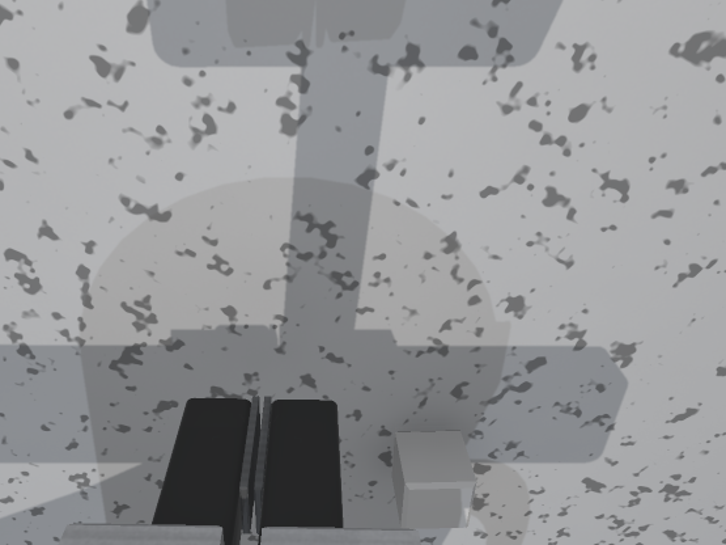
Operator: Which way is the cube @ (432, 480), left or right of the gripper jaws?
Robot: right
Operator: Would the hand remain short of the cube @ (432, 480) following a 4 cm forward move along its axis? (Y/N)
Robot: N
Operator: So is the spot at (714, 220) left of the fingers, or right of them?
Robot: right
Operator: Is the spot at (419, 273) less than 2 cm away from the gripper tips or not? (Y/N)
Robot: N
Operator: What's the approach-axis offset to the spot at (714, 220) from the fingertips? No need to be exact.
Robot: about 4 cm
